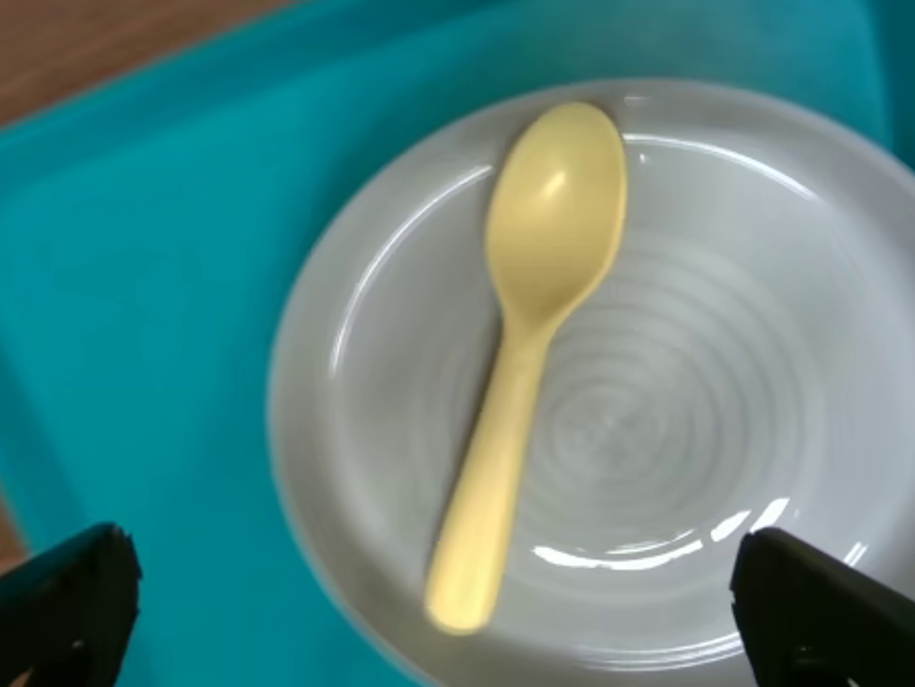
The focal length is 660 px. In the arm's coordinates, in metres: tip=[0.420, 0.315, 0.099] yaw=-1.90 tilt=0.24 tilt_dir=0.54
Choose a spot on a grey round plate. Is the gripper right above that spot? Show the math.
Grey round plate: pixel (788, 380)
Where the gripper would land: (497, 359)
Error right in the image ≈ 0.077 m
Error up in the image ≈ -0.002 m
Image right, in the arm's axes = (cos(yaw), sin(yaw)) = (cos(-1.90), sin(-1.90)) = (-0.323, -0.946)
Image up, in the arm's axes = (-sin(yaw), cos(yaw)) = (0.946, -0.323)
Move = error right × image right + error up × image up = 0.077 × (-0.323, -0.946) + (-0.002) × (0.946, -0.323) = (-0.027, -0.072) m
Goal = tip + move = (0.420, 0.315) + (-0.027, -0.072) = (0.393, 0.243) m
Distance to move = √((-0.027)² + (-0.072)²) = 0.077 m
Lined up (within 0.02 m)? 0.077 ≥ 0.02, so no
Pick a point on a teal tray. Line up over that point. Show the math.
Teal tray: pixel (114, 231)
Where the gripper would land: (497, 359)
Error right in the image ≈ -0.122 m
Error up in the image ≈ 0.031 m
Image right, in the arm's axes = (cos(yaw), sin(yaw)) = (cos(-1.90), sin(-1.90)) = (-0.323, -0.946)
Image up, in the arm's axes = (-sin(yaw), cos(yaw)) = (0.946, -0.323)
Move = error right × image right + error up × image up = -0.122 × (-0.323, -0.946) + 0.031 × (0.946, -0.323) = (0.069, 0.105) m
Goal = tip + move = (0.420, 0.315) + (0.069, 0.105) = (0.489, 0.420) m
Distance to move = √(0.069² + 0.105²) = 0.126 m
Lined up to begin with (within 0.02 m)? 0.126 ≥ 0.02, so no
